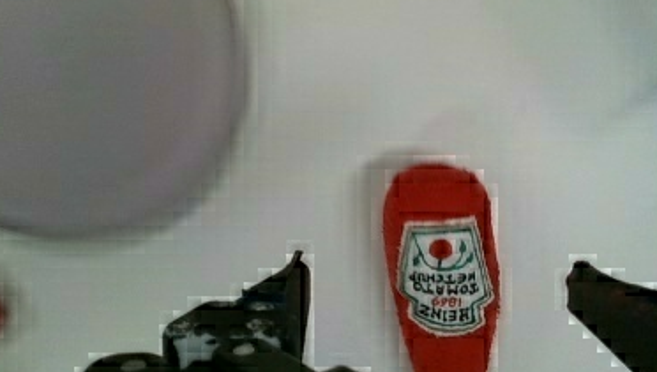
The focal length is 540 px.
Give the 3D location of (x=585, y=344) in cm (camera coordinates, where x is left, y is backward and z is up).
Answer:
(-16.7, -35.6, -10.3)

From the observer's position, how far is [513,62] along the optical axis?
1.155 ft

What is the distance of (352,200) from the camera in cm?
35.4

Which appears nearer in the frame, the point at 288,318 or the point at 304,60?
the point at 288,318

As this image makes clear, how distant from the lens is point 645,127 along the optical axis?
355mm

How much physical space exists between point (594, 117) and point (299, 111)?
19.2cm

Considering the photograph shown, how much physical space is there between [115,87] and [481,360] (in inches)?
10.96

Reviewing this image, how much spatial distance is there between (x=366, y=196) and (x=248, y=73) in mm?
110

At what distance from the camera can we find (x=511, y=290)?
35.6 centimetres

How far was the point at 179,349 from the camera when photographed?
103 millimetres

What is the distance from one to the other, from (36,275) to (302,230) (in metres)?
0.179

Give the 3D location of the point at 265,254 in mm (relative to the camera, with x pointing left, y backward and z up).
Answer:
(41, -354, -45)

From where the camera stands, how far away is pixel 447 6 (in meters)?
0.350

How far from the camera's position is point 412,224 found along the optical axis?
0.326m

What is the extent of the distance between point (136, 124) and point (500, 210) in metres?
0.240

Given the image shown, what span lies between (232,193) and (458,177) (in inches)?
5.64

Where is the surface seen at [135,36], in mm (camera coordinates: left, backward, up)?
(121, -342, 94)

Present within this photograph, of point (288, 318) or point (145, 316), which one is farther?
point (145, 316)

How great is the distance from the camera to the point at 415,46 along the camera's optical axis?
35.1cm

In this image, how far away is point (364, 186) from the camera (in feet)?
1.161

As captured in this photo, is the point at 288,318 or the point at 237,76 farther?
the point at 237,76
